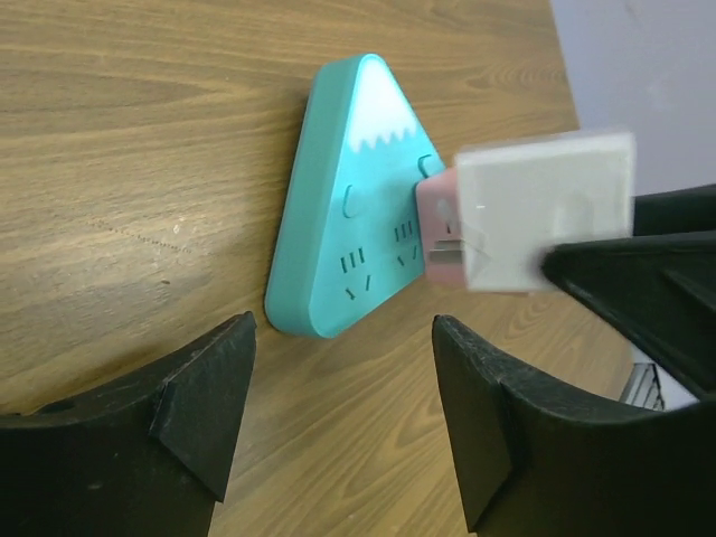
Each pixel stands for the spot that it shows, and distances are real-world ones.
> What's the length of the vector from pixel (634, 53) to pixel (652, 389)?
Approximately 466 millimeters.
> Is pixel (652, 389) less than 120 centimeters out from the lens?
Yes.
